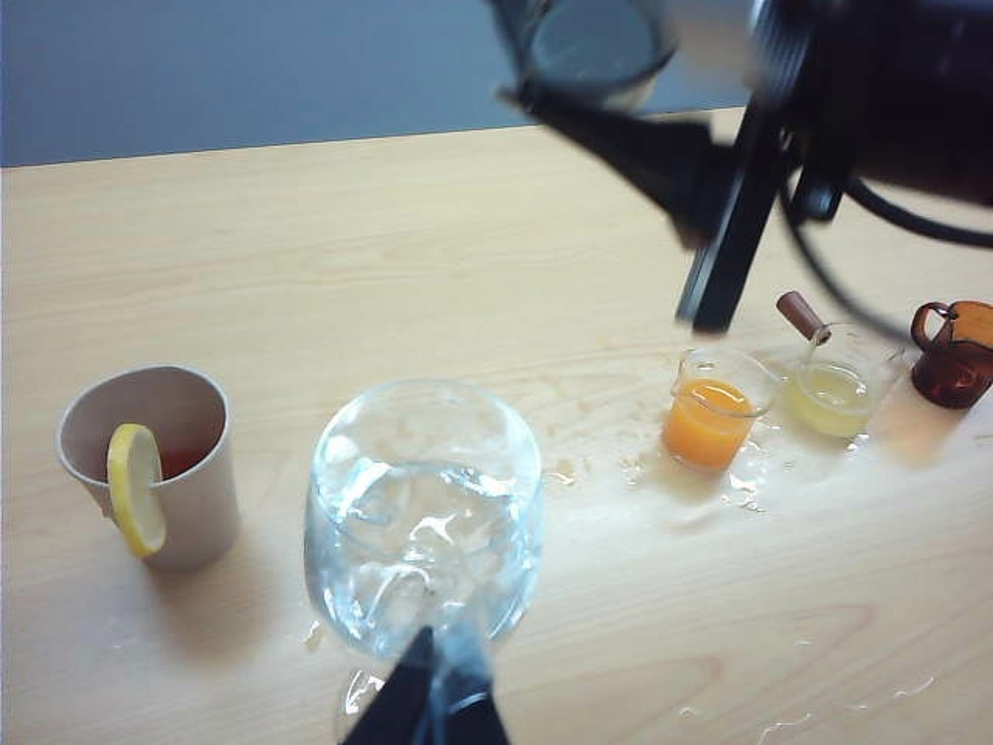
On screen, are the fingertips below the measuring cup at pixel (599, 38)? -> Yes
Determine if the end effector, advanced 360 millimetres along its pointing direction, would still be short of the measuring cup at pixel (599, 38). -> No
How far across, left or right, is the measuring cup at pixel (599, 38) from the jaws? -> 0.036 metres right
